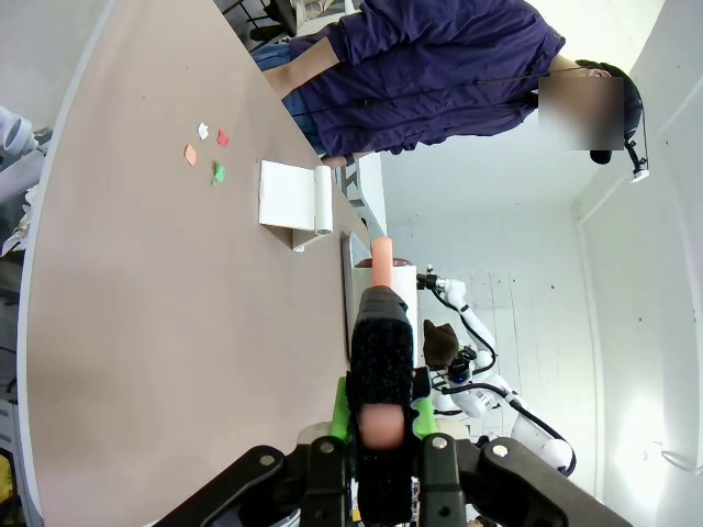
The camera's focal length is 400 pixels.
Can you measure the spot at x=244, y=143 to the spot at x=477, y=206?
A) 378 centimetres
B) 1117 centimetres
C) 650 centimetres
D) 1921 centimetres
A)
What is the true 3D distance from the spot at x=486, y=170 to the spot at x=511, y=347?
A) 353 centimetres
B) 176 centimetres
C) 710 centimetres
B)
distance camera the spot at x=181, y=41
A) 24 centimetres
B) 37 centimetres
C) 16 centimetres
B)
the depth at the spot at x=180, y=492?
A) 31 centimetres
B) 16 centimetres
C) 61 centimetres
A)
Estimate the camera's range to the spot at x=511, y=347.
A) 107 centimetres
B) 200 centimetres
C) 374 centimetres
C)
